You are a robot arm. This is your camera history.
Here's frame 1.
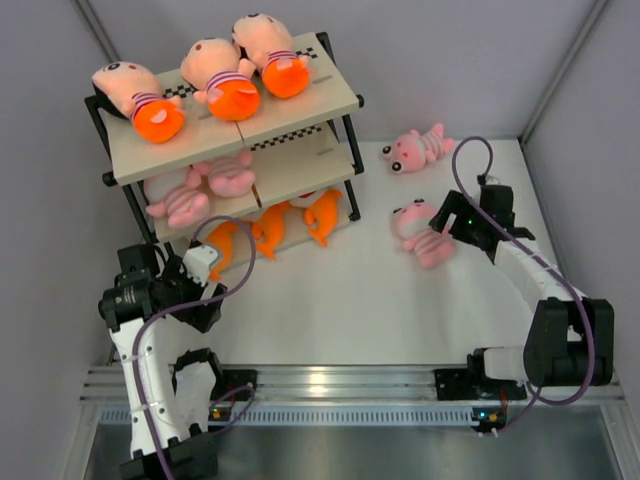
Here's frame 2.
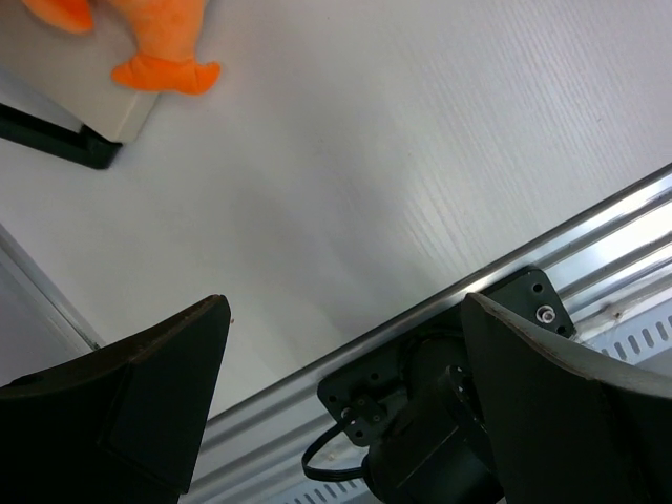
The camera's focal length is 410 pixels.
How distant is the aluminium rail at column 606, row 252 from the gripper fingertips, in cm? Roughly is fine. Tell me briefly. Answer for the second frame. 25 centimeters from the fingertips.
